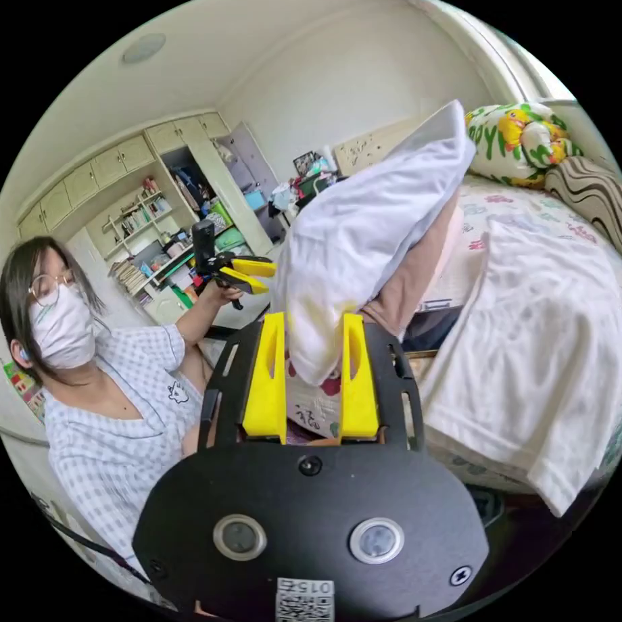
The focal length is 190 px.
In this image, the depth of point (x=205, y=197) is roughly 237 cm.
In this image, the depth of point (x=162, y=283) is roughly 217 cm.
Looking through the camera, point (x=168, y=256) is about 217 cm away.
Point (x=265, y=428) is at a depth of 6 cm.
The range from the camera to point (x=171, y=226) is 243 cm.
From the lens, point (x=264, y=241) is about 303 cm away.
